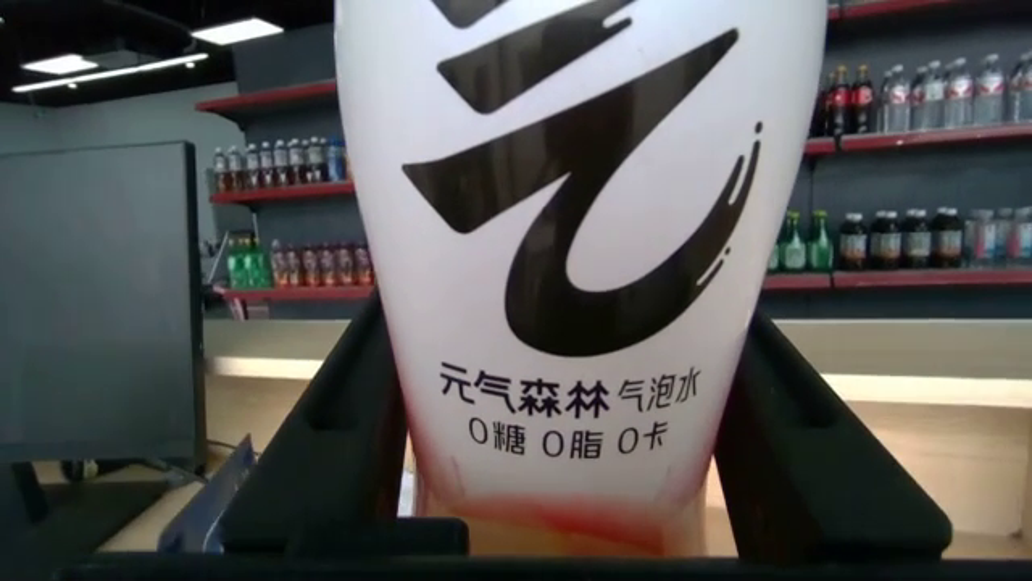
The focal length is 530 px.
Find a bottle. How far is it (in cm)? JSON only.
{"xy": [990, 104], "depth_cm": 152.0}
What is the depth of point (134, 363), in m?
0.459
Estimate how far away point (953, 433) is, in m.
0.421
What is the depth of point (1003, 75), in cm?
150.3
